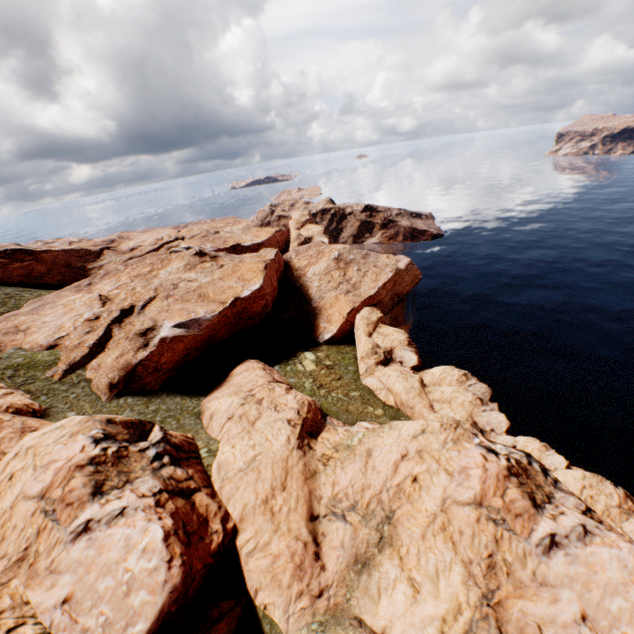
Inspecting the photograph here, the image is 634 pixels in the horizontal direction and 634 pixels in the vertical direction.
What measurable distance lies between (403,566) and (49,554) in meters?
19.1

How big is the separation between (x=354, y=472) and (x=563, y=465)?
1865cm

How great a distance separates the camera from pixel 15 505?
739 inches

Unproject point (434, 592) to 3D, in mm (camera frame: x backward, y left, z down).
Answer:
(-16717, -6148, 14456)

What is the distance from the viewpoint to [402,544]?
18.7m

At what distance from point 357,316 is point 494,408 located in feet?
67.2

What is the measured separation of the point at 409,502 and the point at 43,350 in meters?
43.7

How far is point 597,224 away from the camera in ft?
254

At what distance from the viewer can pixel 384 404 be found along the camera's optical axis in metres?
34.8

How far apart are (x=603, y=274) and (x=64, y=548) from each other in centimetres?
7817

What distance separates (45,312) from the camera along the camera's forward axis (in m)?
45.8

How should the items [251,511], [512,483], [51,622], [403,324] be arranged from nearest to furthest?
[51,622]
[512,483]
[251,511]
[403,324]

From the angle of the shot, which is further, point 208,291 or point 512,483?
point 208,291

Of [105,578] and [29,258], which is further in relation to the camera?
[29,258]

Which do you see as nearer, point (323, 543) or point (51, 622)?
point (51, 622)

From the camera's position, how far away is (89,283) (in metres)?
56.4

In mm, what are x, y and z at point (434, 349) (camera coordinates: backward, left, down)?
(-45196, -16623, 4587)

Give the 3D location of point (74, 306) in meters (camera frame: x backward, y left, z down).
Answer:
(-46.74, 35.47, -1.54)

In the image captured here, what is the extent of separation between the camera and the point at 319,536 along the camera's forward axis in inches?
799

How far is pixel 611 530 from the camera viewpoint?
17262 mm

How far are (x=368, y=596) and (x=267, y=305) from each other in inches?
1503

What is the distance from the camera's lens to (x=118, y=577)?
51.8 ft

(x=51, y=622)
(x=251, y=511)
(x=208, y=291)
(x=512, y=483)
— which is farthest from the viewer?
(x=208, y=291)
